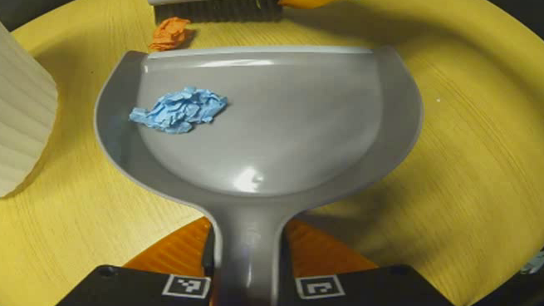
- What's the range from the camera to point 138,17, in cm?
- That's 26.0 centimetres.
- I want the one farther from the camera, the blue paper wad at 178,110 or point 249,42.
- Point 249,42 lies farther out.
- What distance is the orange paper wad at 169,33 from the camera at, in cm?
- Roughly 20.9 centimetres from the viewpoint.
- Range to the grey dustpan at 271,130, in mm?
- Estimated at 182 millimetres.
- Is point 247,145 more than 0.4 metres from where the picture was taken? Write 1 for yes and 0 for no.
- 0
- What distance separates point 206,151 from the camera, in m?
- Depth: 0.175 metres.
